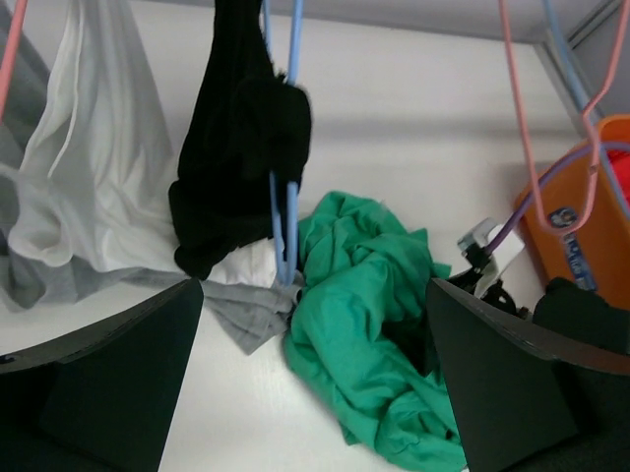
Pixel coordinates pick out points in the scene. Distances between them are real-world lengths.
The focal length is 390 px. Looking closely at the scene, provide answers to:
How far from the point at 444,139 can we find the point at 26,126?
1.841ft

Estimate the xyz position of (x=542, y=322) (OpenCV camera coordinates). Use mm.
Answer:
(176, 62, 299)

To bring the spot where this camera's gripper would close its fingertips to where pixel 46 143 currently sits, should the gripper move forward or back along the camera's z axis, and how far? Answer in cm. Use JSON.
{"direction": "forward", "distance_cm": 8.6}

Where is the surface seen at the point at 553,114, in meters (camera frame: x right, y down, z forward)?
(0.459, -0.248, 0.741)

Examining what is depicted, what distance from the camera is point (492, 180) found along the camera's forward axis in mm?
637

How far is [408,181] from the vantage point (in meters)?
0.587

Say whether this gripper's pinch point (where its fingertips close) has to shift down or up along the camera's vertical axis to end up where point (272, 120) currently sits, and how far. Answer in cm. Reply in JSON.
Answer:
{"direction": "up", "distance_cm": 6.5}

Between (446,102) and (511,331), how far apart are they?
66.1 cm

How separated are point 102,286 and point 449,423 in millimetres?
415

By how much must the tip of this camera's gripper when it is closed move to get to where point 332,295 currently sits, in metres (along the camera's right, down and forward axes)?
(0.018, 0.039, 0.258)

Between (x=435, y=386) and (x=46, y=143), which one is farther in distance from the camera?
(x=435, y=386)

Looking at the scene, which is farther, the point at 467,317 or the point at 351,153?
the point at 351,153

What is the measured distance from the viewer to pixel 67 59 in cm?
25.4

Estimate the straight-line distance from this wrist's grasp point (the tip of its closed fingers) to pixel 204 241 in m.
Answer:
0.199

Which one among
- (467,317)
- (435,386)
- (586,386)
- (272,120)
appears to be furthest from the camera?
(435,386)

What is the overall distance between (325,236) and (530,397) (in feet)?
1.208

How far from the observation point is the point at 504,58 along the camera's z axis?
760 millimetres

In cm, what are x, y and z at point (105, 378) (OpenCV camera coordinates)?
(-4.6, 3.0, 8.4)

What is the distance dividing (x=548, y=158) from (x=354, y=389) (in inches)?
22.27

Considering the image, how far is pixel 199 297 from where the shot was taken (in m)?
0.150

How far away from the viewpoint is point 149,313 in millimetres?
105

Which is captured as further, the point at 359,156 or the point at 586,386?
the point at 359,156

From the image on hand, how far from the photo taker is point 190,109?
1.733 ft

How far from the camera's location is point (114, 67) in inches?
13.43

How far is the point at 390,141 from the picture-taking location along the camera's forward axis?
60.6cm

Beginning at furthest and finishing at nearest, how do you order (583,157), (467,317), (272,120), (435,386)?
(583,157) → (435,386) → (272,120) → (467,317)

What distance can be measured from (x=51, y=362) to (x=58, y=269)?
34.5cm
